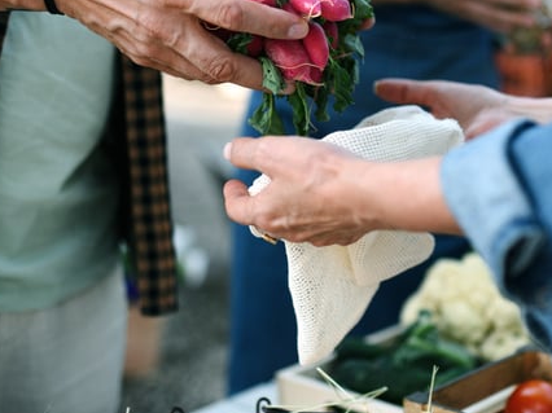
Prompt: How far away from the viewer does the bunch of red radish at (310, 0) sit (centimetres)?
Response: about 84.3 cm

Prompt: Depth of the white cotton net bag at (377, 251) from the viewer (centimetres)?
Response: about 84.1 cm

